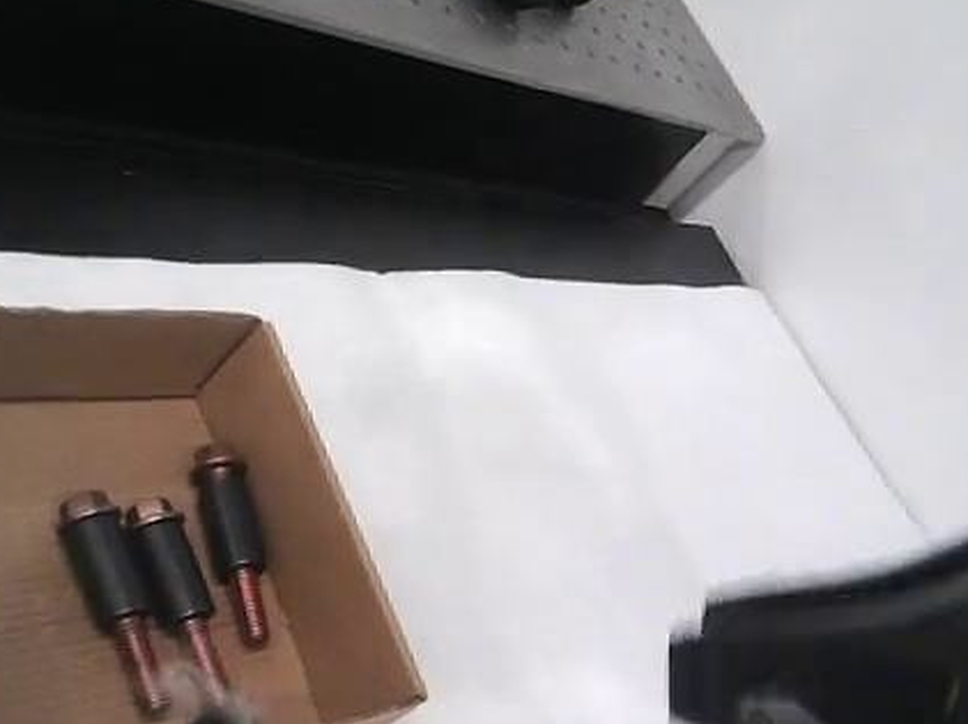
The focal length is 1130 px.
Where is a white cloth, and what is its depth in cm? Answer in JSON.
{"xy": [566, 456], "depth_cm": 55.5}
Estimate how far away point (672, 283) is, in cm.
72.8
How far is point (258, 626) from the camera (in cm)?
38.9
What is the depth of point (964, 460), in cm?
70.3
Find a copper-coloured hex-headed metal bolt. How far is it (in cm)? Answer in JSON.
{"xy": [93, 536], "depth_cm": 35.9}
